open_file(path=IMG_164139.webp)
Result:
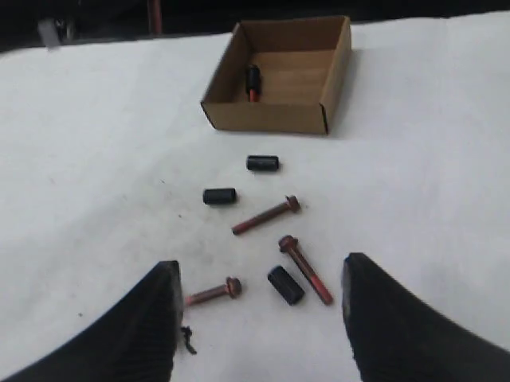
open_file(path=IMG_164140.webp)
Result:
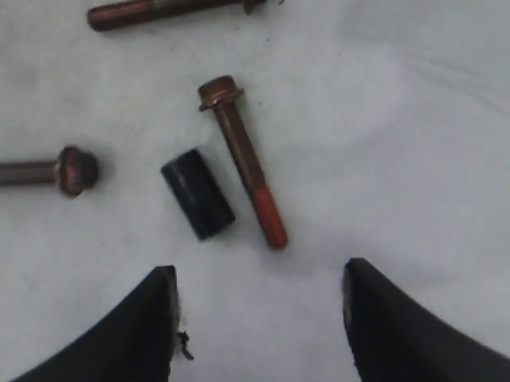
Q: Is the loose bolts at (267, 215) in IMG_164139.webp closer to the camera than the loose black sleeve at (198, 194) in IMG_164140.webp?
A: no
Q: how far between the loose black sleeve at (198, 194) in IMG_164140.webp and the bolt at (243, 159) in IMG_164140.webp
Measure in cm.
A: approx. 2.4 cm
